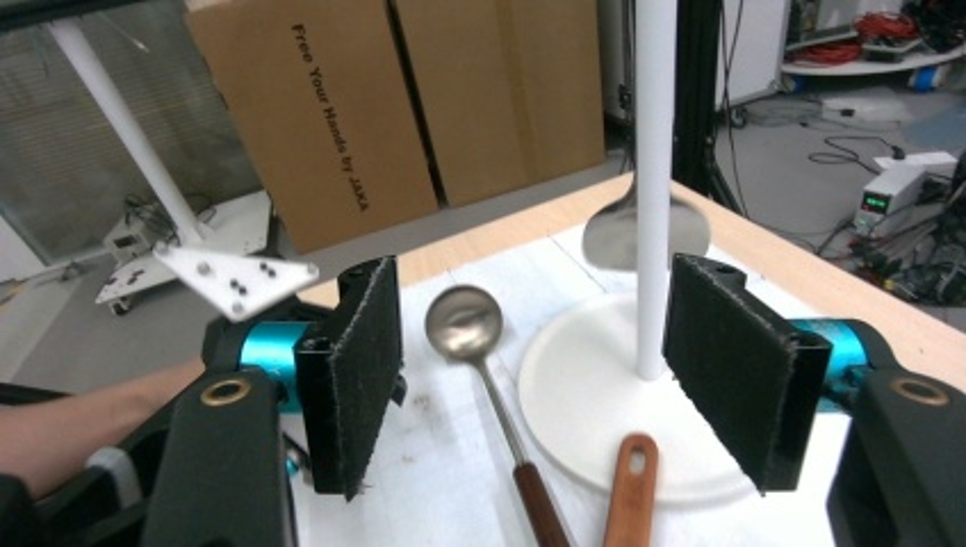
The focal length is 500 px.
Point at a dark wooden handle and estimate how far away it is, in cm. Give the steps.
Location: (634, 475)
Edges: (614, 488), (652, 494)
Size in the image = √((652 - 614)² + (494 - 488)²) = 38 px
Physical size ≈ 2.2 cm
Distance = focal length · physical size / size in the image = 500 · 2.2 / 38 = 28.9 cm
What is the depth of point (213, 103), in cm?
234.0
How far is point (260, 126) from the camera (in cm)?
176.8
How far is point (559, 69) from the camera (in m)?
1.953
